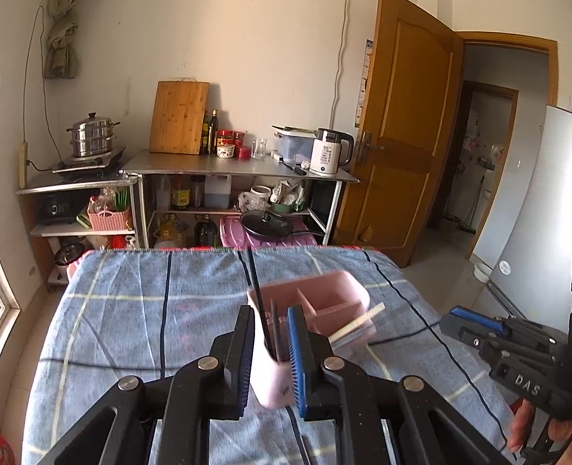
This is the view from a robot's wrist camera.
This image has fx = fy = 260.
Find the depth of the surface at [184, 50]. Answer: Close to 118.6 cm.
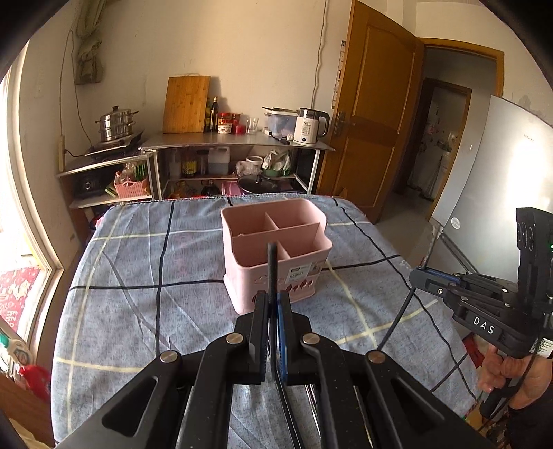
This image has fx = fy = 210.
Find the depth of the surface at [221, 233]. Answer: Close to 46.2 cm.
